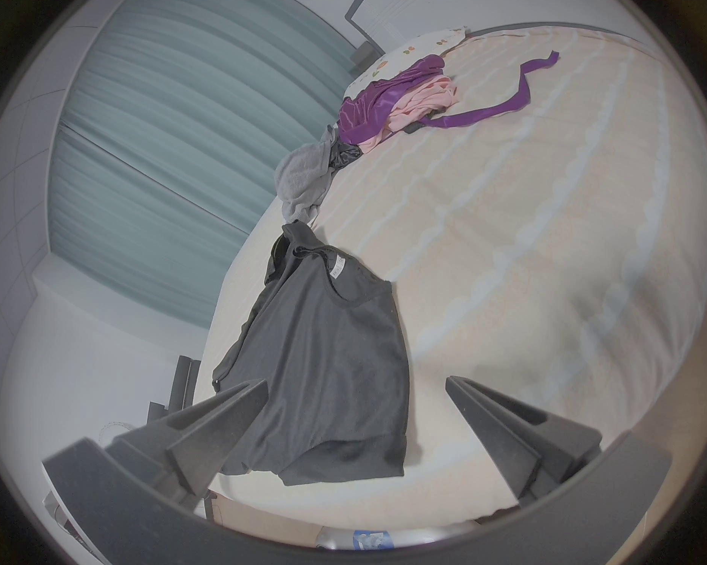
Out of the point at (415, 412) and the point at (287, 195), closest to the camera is the point at (415, 412).
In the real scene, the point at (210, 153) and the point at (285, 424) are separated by 175.2cm, point to point.
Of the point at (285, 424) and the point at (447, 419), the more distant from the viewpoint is the point at (285, 424).
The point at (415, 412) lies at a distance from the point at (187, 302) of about 267.4cm.
